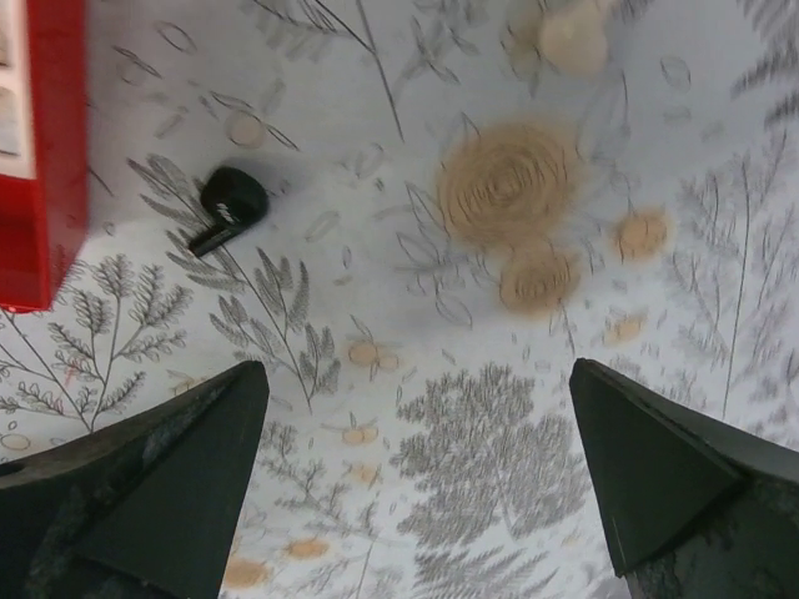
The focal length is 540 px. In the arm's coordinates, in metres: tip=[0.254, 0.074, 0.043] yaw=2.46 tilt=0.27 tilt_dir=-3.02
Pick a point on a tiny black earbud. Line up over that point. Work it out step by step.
Tiny black earbud: pixel (234, 199)
Going straight down, the gripper lands at: (395, 283)
Offset right in the picture ≈ -0.043 m
Offset up in the picture ≈ 0.040 m
Picture right, in the arm's axes = (cos(yaw), sin(yaw)) = (cos(2.46), sin(2.46)) = (-0.777, 0.630)
Picture up, in the arm's axes = (-sin(yaw), cos(yaw)) = (-0.630, -0.777)
Move = offset right · picture right + offset up · picture up = -0.043 · (-0.777, 0.630) + 0.040 · (-0.630, -0.777) = (0.008, -0.058) m
Target = tip + move = (0.254, 0.074) + (0.008, -0.058) = (0.262, 0.016) m
Distance to move = √(0.008² + (-0.058)²) = 0.059 m
Lined up before the move (within 0.02 m)? 0.059 ≥ 0.02, so no
